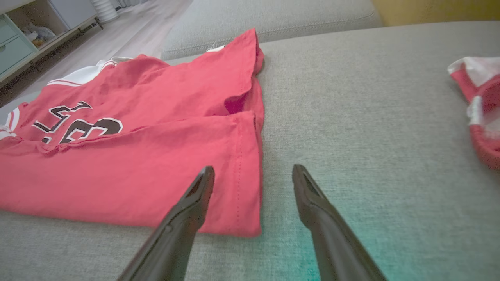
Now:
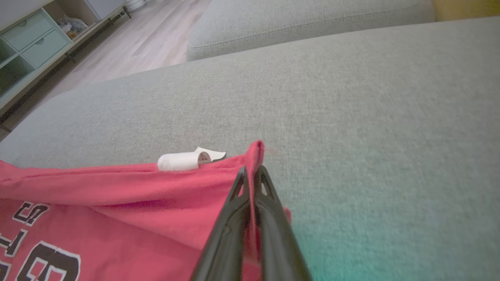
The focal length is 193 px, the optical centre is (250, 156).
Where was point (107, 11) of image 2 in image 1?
[77, 21]
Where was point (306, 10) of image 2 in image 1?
[272, 19]
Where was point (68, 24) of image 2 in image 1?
[34, 32]
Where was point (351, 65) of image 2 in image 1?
[308, 57]
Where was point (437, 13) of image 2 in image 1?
[385, 24]
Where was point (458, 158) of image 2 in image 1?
[392, 118]
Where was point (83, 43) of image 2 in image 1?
[50, 53]
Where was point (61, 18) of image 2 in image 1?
[27, 26]
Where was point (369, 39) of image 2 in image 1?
[324, 38]
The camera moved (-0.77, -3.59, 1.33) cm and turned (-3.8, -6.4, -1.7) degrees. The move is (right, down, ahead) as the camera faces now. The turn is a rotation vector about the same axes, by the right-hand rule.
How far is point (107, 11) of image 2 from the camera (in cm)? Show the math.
Match in image 1: (77, 21)
Lens distortion: too large to triangulate
Estimated depth ≈ 200.0 cm
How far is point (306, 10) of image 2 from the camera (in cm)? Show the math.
Match in image 1: (272, 19)
Lens distortion: small
Corrected for the turn = (272, 19) rotated by (3.8, 6.4, 1.7) degrees = (301, -3)
Shift in y = -3 − 10 = -13 px
Pixels from centre = -3 − 156 = -159 px
Depth = (focal length × move down − pixels from centre × move ahead) / shift = (193 × (-3.59) − (-159) × 1.33) / (-13) = (-692.87 − (-211.47)) / (-13) = -481.4 / (-13) = 37.0 cm
